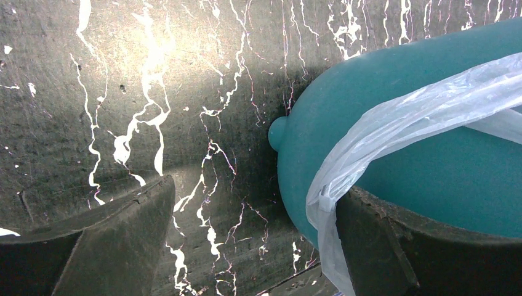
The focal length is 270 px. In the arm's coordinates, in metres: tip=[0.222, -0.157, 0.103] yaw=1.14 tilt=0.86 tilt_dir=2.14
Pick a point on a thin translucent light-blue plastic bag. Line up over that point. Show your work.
Thin translucent light-blue plastic bag: pixel (472, 100)
Going straight down, the gripper lands at: (195, 154)
Offset right in the picture ≈ 0.054 m
Offset up in the picture ≈ 0.045 m
Picture right, in the arm's axes = (cos(yaw), sin(yaw)) = (cos(1.14), sin(1.14)) = (0.418, 0.909)
Picture up, in the arm's axes = (-sin(yaw), cos(yaw)) = (-0.909, 0.418)
Move = offset right * picture right + offset up * picture up = 0.054 * (0.418, 0.909) + 0.045 * (-0.909, 0.418) = (-0.018, 0.068) m
New position = tip + move = (0.222, -0.157) + (-0.018, 0.068) = (0.204, -0.089) m
Length of the move = sqrt((-0.018)^2 + 0.068^2) = 0.070 m
Lined up before the move (within 0.02 m)? 0.070 >= 0.02, so no
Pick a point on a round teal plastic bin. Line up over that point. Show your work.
Round teal plastic bin: pixel (450, 177)
Going straight down, the gripper lands at: (195, 154)
Offset right in the picture ≈ 0.057 m
Offset up in the picture ≈ 0.012 m, ignoring height (the point only appears below the landing spot because of the viewpoint)
Picture right, in the arm's axes = (cos(yaw), sin(yaw)) = (cos(1.14), sin(1.14)) = (0.418, 0.909)
Picture up, in the arm's axes = (-sin(yaw), cos(yaw)) = (-0.909, 0.418)
Move = offset right * picture right + offset up * picture up = 0.057 * (0.418, 0.909) + 0.012 * (-0.909, 0.418) = (0.013, 0.057) m
New position = tip + move = (0.222, -0.157) + (0.013, 0.057) = (0.235, -0.100) m
Length of the move = sqrt(0.013^2 + 0.057^2) = 0.058 m
Lined up before the move (within 0.02 m)? 0.058 >= 0.02, so no
